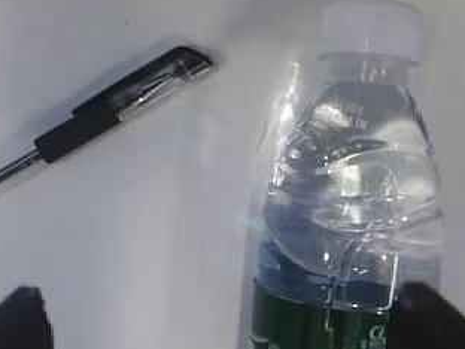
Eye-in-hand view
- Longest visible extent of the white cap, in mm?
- 31mm
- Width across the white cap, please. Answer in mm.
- 17mm
